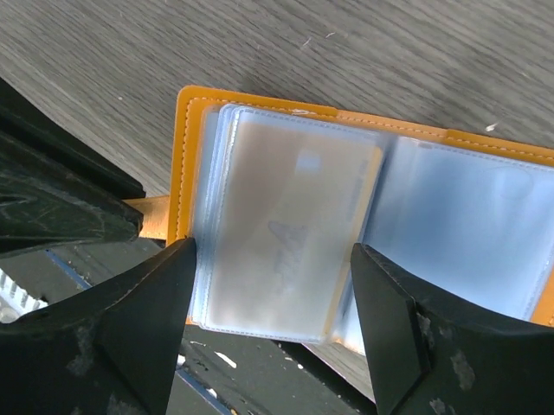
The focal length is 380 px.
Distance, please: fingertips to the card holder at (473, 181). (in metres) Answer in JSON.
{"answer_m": 0.079}
